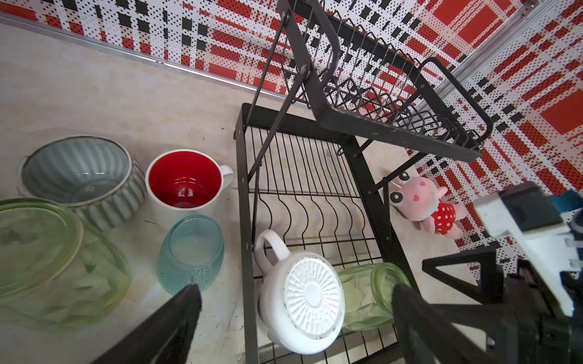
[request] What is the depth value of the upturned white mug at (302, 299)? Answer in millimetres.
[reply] 210
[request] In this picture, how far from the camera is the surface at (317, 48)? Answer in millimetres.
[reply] 535
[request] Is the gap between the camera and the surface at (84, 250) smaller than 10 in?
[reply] yes
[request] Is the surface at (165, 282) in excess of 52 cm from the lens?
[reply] no
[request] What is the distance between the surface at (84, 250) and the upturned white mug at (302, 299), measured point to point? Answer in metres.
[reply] 0.184
